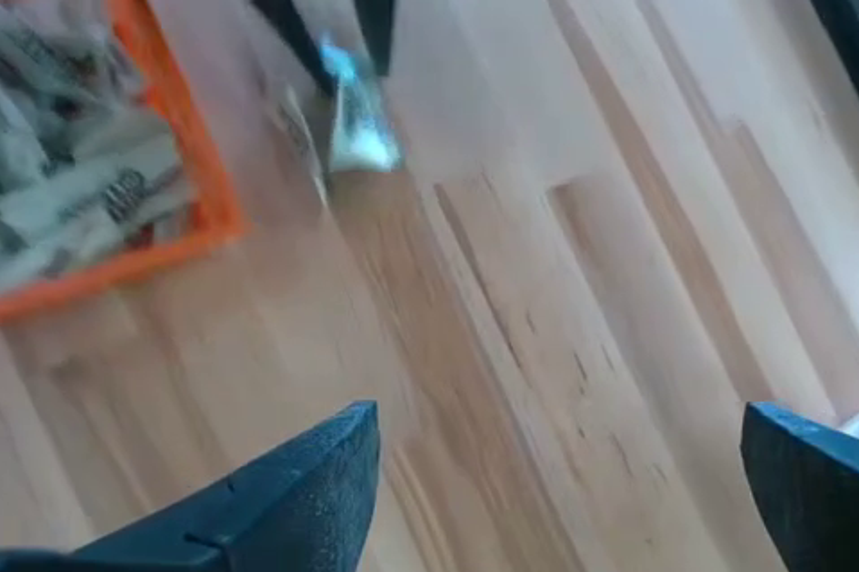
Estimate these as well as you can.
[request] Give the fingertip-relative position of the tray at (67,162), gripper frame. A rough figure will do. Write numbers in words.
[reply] eighteen centimetres to the left, then four centimetres up, then thirteen centimetres forward
